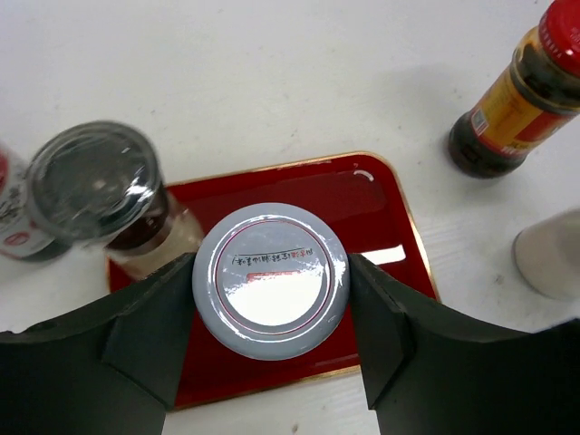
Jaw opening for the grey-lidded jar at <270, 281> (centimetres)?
6
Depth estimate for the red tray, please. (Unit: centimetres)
31
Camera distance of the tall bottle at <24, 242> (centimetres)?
24
